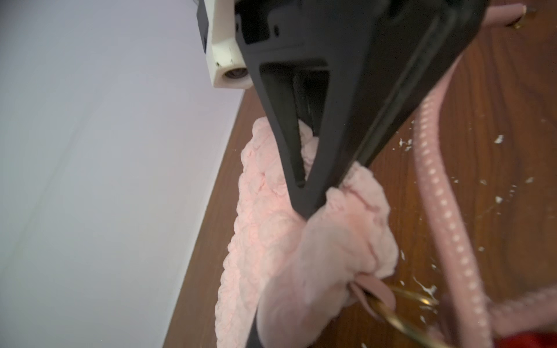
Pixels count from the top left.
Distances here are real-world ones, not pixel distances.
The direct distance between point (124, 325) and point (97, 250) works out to 0.178 metres.
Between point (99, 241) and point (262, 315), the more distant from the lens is point (99, 241).
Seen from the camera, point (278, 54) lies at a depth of 0.066 metres.
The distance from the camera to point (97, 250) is 0.423 metres.
